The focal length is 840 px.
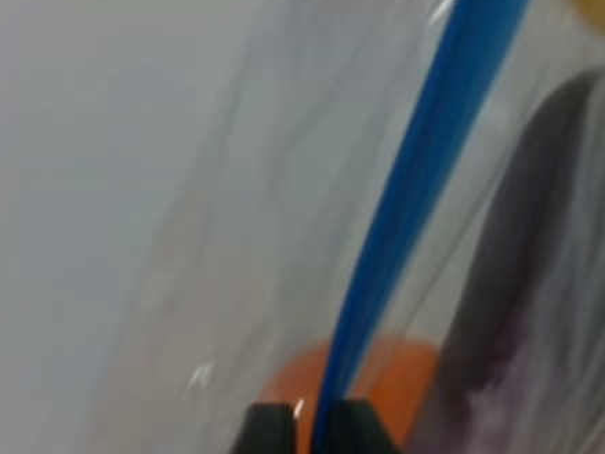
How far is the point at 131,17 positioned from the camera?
37.8cm

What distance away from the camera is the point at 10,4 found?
380 millimetres

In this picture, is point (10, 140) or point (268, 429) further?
point (10, 140)

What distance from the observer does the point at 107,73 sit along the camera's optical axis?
1.238 ft

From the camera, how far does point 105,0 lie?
37.9 cm

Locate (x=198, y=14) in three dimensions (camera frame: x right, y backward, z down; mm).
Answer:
(-47, -379, -95)

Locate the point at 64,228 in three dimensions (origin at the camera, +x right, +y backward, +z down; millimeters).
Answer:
(-107, -376, 1)

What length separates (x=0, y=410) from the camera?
0.371 meters

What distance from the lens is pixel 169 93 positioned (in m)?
0.378

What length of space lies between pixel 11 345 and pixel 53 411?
0.035m

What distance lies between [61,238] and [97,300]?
0.032m

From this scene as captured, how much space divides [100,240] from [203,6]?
0.115m

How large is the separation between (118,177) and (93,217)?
0.021m

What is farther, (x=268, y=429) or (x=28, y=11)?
(x=28, y=11)

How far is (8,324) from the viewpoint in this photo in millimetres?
375

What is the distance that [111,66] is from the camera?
37.8 centimetres

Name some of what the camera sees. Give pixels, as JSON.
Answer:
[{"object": "blue strip", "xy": [423, 160]}]
